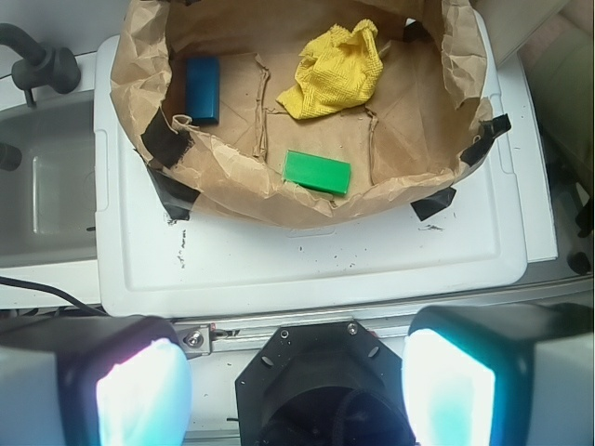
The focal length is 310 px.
(1) Next, the distance between the yellow cloth @ column 339, row 69 and the grey sink @ column 46, row 177. Give it in inches. Return JSON.
Solution: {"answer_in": 15.0}
(2) Next, the distance between the spot at pixel column 57, row 312 and the white lid @ column 306, row 265. Give it in inches. Return JSON.
Solution: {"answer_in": 10.3}
(3) Next, the distance between the spot at pixel column 262, row 365 and the spot at pixel column 429, row 162. Give it in inches. Return JSON.
Solution: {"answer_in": 9.4}
